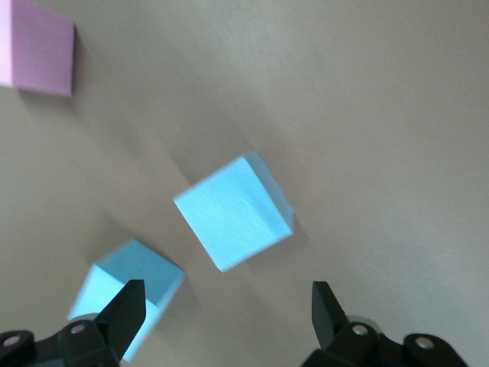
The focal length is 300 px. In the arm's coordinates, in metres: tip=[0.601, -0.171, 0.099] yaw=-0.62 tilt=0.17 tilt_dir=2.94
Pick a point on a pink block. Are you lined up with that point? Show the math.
Pink block: pixel (34, 47)
Spot straight below the gripper: (253, 238)
Offset right in the image ~ -0.163 m
Offset up in the image ~ 0.160 m
Image right, in the arm's axes = (cos(yaw), sin(yaw)) = (cos(-0.62), sin(-0.62)) = (0.814, -0.581)
Image up, in the arm's axes = (-sin(yaw), cos(yaw)) = (0.581, 0.814)
Move = offset right * image right + offset up * image up = -0.163 * (0.814, -0.581) + 0.160 * (0.581, 0.814) = (-0.040, 0.225) m
Goal = tip + move = (0.601, -0.171) + (-0.040, 0.225) = (0.561, 0.054) m
Length of the move = sqrt((-0.040)**2 + 0.225**2) = 0.229 m
Lined up (within 0.02 m)? 0.229 >= 0.02, so no
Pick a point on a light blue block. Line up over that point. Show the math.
Light blue block: pixel (153, 269)
Spot straight below the gripper: (253, 238)
Offset right in the image ~ -0.088 m
Offset up in the image ~ -0.026 m
Image right, in the arm's axes = (cos(yaw), sin(yaw)) = (cos(-0.62), sin(-0.62)) = (0.814, -0.581)
Image up, in the arm's axes = (-sin(yaw), cos(yaw)) = (0.581, 0.814)
Move = offset right * image right + offset up * image up = -0.088 * (0.814, -0.581) + (-0.026) * (0.581, 0.814) = (-0.087, 0.030) m
Goal = tip + move = (0.601, -0.171) + (-0.087, 0.030) = (0.514, -0.141) m
Length of the move = sqrt((-0.087)**2 + 0.030**2) = 0.092 m
Already lined up (within 0.02 m)? 0.092 >= 0.02, so no
